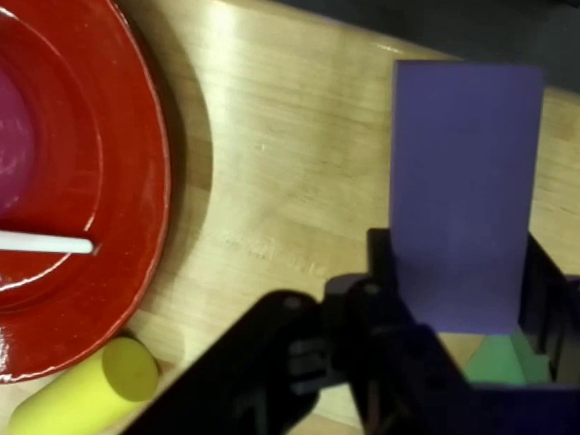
(1) If this photo were mirrored side-to-side, on which side of centre would the red plate at pixel (11, 312) be: left or right?
[1] right
[2] left
Solution: 1
(2) Which way should the camera turn, right or left, for the red plate at pixel (11, 312) to still be visible after whatever is at the centre of the current view has left the frame?
[1] left
[2] right
Solution: 1
